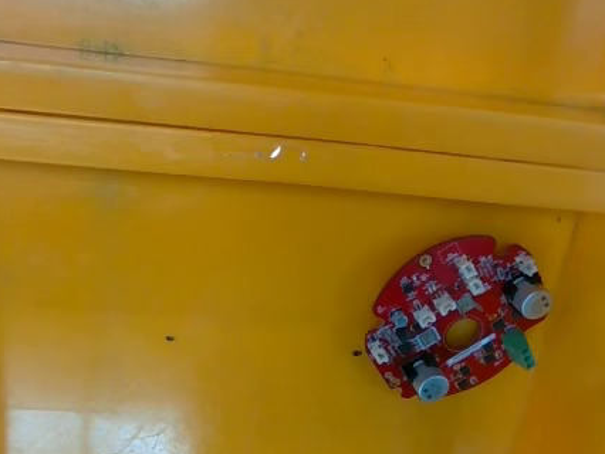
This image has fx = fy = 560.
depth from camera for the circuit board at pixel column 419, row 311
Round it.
About 10in.

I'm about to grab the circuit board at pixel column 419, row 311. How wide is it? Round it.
About 3in.

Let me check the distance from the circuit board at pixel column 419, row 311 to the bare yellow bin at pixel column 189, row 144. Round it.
About 6in.

